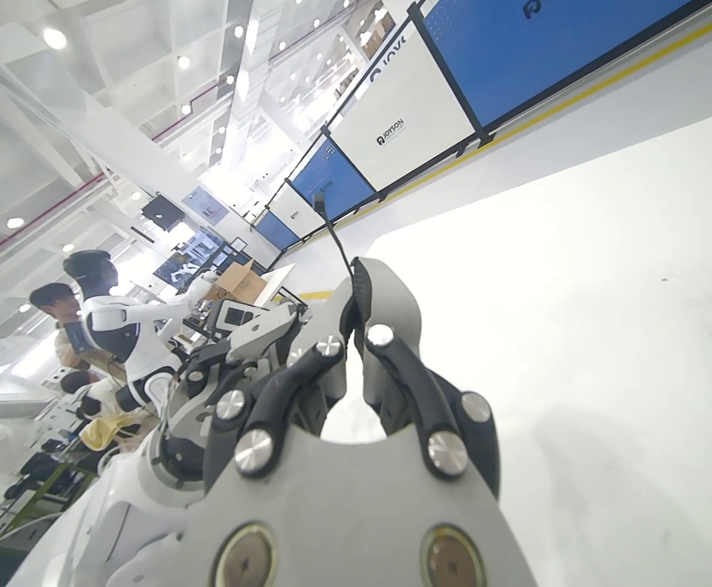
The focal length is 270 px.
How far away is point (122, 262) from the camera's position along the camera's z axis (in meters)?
4.364

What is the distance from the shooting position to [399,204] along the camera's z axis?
2.611 m

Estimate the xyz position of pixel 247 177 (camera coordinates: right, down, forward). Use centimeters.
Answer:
(-242.6, -222.1, 534.3)

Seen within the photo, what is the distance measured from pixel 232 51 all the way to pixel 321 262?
4654 millimetres

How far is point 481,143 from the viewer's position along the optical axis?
215.2 cm

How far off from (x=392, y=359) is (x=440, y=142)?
2.729m

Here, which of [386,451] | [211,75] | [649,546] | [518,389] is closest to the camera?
[386,451]

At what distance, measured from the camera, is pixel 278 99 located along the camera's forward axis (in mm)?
5132

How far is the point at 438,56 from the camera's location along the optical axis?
1.855m

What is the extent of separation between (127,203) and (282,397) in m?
6.471

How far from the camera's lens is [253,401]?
75mm

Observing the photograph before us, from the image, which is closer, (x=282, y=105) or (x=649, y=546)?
(x=649, y=546)

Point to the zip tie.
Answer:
(335, 238)

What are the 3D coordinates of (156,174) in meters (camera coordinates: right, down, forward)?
(-3.716, -1.923, 4.474)

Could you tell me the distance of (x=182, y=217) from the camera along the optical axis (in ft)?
15.505

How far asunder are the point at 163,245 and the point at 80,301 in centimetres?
407.7

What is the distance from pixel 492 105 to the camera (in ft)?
6.407

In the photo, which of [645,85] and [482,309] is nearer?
[482,309]
